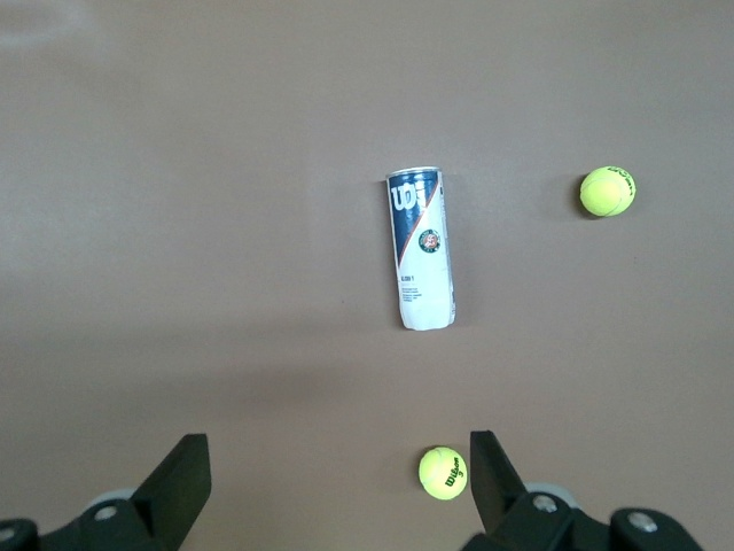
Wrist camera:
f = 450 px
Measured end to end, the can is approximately 21 cm.
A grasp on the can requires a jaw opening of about 7 cm.
